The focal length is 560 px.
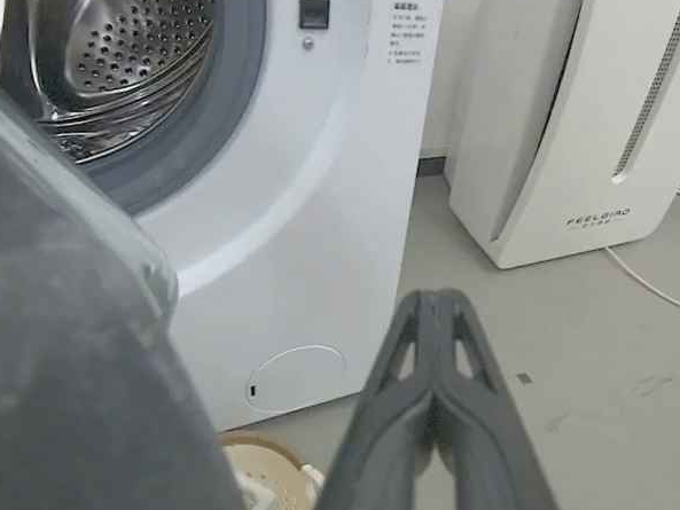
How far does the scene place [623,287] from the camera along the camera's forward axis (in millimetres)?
933

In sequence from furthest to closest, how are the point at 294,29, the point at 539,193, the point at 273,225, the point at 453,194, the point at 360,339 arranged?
the point at 453,194 → the point at 539,193 → the point at 360,339 → the point at 273,225 → the point at 294,29

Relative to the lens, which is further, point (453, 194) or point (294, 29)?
point (453, 194)

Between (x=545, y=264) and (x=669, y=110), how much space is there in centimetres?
32.9

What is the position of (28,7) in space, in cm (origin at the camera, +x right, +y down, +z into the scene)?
(-35.1, -28.2, 70.6)

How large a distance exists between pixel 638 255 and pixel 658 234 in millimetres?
108

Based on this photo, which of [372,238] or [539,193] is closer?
[372,238]

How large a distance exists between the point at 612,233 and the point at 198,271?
768 mm

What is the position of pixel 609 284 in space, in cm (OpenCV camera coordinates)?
(47.7, 5.4, 93.6)

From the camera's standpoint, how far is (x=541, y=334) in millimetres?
839

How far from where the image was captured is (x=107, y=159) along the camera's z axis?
46.9 cm

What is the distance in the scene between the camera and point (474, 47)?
3.352ft

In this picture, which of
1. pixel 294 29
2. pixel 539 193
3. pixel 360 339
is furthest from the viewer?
pixel 539 193

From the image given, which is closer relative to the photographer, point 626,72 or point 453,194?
point 626,72

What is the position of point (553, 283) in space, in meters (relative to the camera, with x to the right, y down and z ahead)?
(0.367, 0.051, 0.931)

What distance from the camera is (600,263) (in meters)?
0.983

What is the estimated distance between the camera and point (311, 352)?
24.95 inches

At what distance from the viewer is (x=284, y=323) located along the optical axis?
59.1cm

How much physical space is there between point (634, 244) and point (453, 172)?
1.288ft

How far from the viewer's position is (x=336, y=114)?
0.471 meters

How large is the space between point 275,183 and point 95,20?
1.279ft

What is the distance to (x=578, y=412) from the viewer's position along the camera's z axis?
725mm

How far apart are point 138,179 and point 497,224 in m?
0.619
